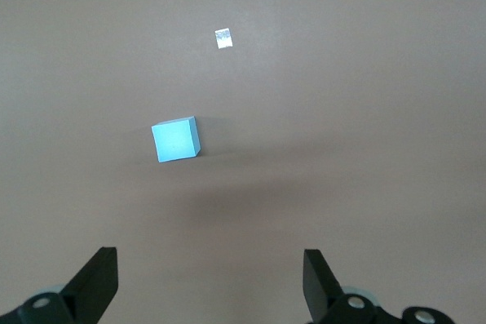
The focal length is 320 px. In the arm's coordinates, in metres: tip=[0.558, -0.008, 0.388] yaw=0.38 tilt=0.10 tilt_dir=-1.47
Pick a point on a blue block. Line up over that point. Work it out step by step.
Blue block: at (177, 142)
Where the gripper would land: (232, 130)
Error right in the picture ~ -0.084 m
Error up in the picture ~ -0.007 m
Picture right, in the arm's axes = (cos(yaw), sin(yaw)) = (cos(0.38), sin(0.38)) = (0.929, 0.371)
Picture up, in the arm's axes = (-sin(yaw), cos(yaw)) = (-0.371, 0.929)
Move = error right * picture right + error up * picture up = -0.084 * (0.929, 0.371) + (-0.007) * (-0.371, 0.929) = (-0.075, -0.038) m
New position = tip + move = (0.558, -0.008) + (-0.075, -0.038) = (0.483, -0.046) m
Length of the move = sqrt((-0.075)**2 + (-0.038)**2) = 0.084 m
Lined up already (within 0.02 m)? 0.084 >= 0.02, so no
